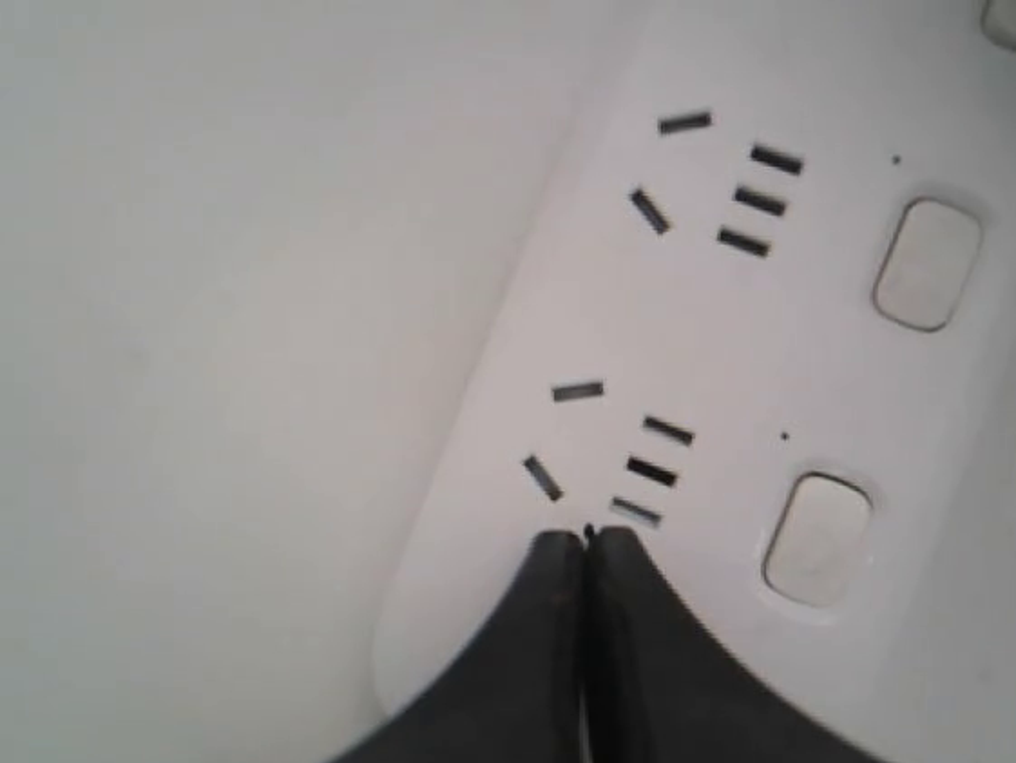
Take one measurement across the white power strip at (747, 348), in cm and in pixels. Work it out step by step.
True size ≈ 6.6 cm
Edges: (523, 259), (971, 437)
Size in the image = √((971 - 523)² + (437 - 259)²) = 482 px
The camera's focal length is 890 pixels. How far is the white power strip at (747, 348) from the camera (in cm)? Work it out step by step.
Depth = focal length · true size / size in the image = 890 · 6.6 / 482 = 12.2 cm
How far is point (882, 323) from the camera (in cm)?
12.2
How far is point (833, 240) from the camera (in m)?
0.12
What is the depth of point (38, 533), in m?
0.15
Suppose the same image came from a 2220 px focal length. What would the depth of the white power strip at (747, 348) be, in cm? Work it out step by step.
Depth = focal length · true size / size in the image = 2220 · 6.6 / 482 = 30.4 cm
